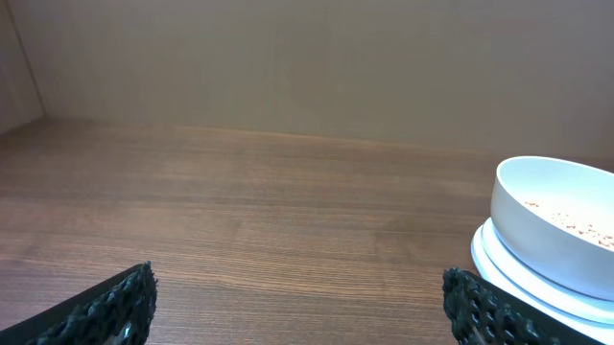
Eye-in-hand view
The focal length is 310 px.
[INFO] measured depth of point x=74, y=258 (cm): 31
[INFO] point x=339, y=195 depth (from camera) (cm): 44
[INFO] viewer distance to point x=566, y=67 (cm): 54
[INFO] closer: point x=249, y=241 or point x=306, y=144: point x=249, y=241
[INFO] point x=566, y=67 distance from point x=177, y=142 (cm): 69
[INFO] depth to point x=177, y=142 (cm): 55
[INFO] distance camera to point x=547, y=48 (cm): 52
